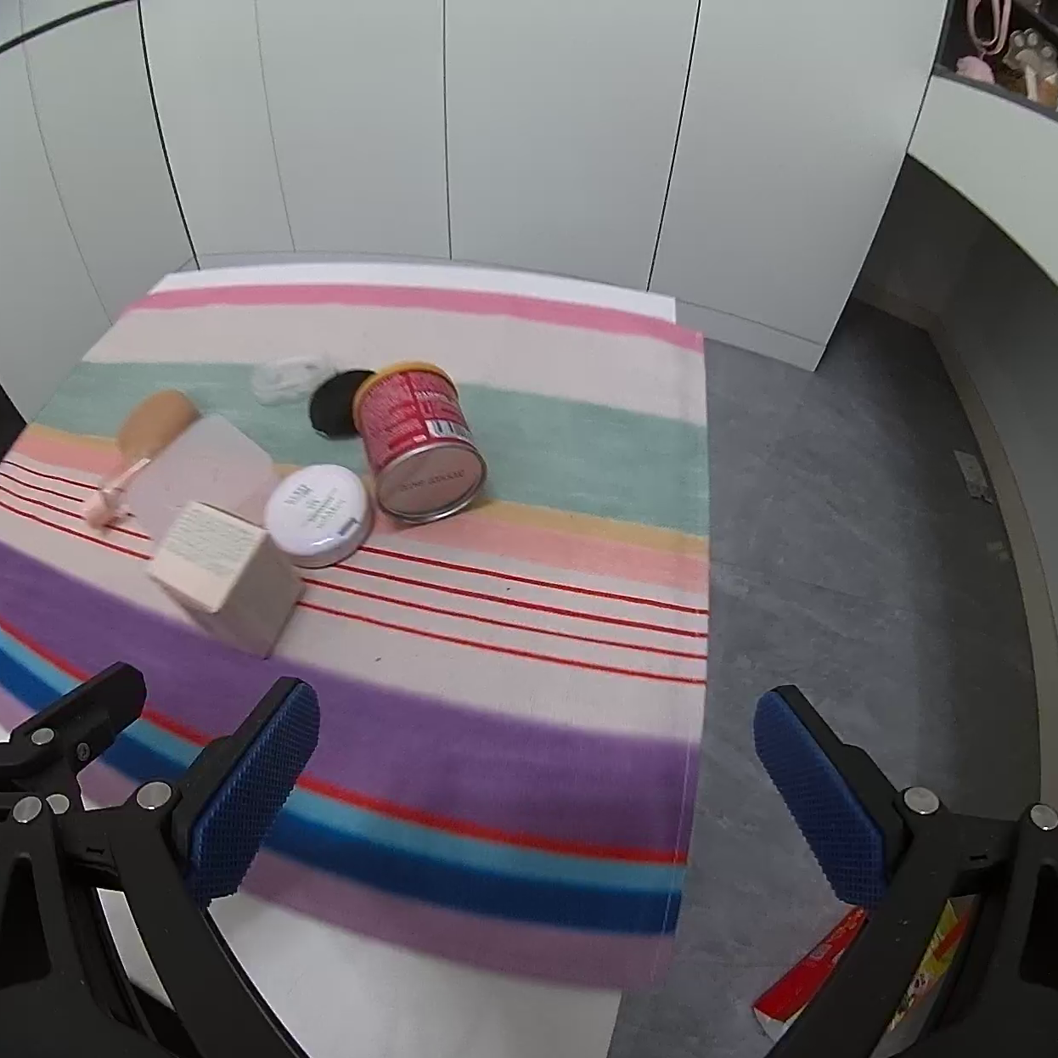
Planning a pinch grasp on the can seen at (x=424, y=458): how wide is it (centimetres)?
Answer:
roughly 5 cm
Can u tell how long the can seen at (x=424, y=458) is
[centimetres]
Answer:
roughly 8 cm
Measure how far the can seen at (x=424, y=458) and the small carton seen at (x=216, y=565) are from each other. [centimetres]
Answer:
roughly 10 cm
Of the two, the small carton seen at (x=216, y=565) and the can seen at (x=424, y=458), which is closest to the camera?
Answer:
the small carton
